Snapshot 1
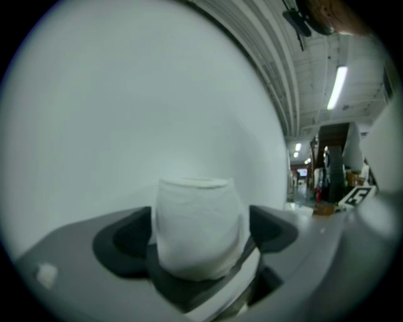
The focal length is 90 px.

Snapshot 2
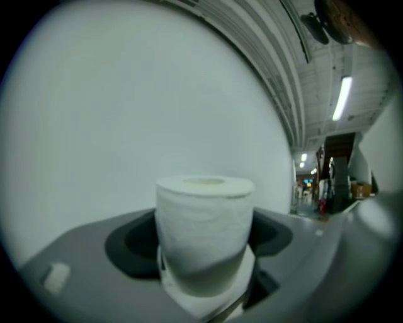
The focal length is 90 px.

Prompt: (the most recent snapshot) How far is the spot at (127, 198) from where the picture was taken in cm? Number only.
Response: 12.9

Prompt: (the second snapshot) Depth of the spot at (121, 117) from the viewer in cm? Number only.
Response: 13.0

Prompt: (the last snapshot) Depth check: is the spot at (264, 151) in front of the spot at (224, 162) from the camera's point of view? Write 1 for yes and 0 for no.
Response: 0

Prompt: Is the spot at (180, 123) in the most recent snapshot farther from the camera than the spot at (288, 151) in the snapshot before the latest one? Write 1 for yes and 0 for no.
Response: 0

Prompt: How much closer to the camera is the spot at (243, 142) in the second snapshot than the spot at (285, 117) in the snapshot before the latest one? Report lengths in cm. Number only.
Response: 124.5

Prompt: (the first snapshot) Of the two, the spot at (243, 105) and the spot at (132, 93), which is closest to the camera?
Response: spot at (132, 93)

